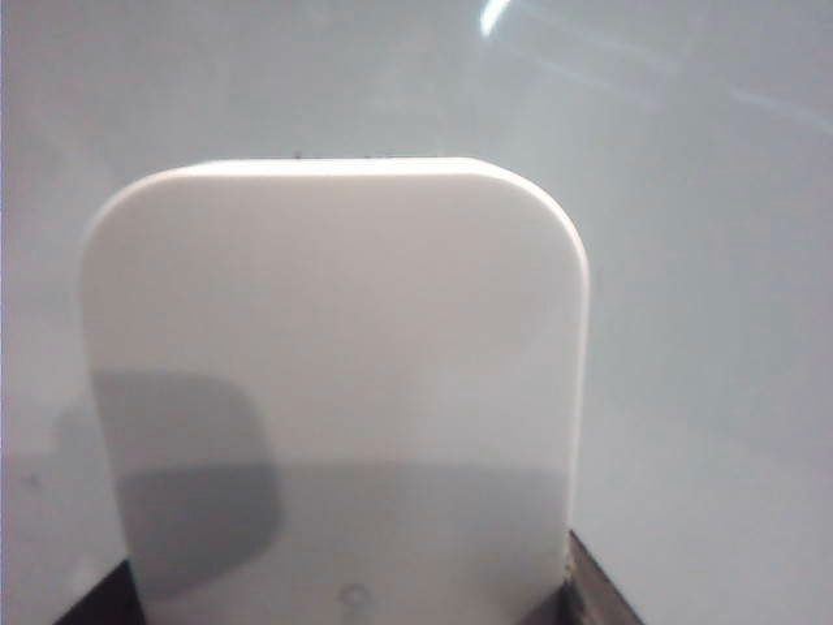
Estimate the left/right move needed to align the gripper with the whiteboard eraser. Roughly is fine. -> Estimate: 3 mm left.
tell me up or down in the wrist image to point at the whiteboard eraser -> Head up to aim at the whiteboard eraser.
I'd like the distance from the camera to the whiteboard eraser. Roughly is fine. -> 81 mm from the camera.
